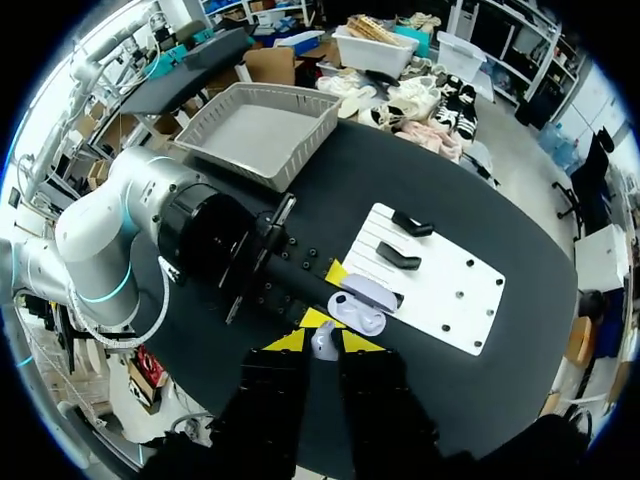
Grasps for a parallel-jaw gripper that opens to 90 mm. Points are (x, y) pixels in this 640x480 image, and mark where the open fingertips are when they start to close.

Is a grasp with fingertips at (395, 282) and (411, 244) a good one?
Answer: Yes

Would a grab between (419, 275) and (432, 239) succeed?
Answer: No

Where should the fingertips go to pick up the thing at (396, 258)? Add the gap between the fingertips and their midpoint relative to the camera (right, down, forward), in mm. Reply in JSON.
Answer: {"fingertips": [[389, 271], [400, 247]], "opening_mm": 42, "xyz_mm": [110, 13, 315]}

